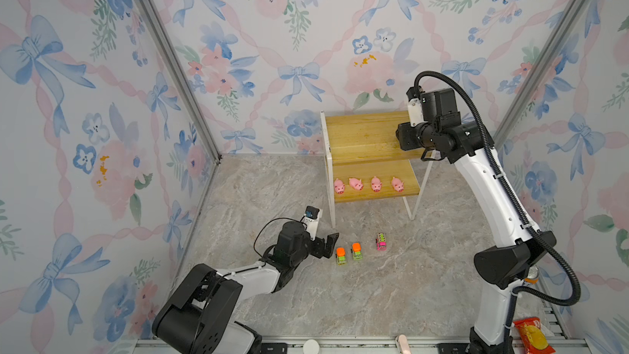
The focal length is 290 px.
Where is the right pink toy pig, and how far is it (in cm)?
(397, 184), 89.7 cm
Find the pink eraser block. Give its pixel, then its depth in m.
(402, 340), 0.756 m
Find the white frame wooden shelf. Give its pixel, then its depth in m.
(366, 162), 0.768 m
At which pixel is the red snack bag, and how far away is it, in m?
(536, 344), 0.758 m
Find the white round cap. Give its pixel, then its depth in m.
(311, 348), 0.706 m
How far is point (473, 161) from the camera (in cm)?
51.8
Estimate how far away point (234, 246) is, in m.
0.969
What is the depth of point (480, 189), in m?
0.528
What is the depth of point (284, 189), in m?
1.114
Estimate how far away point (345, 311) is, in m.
0.836
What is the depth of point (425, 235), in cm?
99.4
